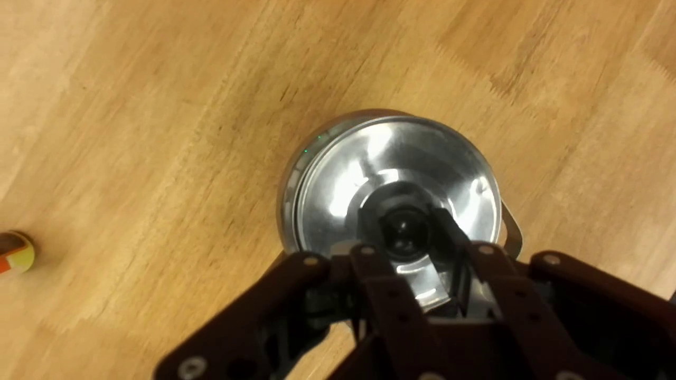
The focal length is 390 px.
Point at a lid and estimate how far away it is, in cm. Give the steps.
Pixel: (395, 148)
Opposite edges: (296, 190), (493, 175)
Span in pixels = sqrt((493 - 296)^2 + (190 - 175)^2) = 198 px
Actual span: about 9.2 cm
Depth = focal length * actual span / span in pixels = 390 * 9.2 / 198 = 18.1 cm
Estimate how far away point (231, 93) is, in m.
0.251
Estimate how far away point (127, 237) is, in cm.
25.6
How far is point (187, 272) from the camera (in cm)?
26.3
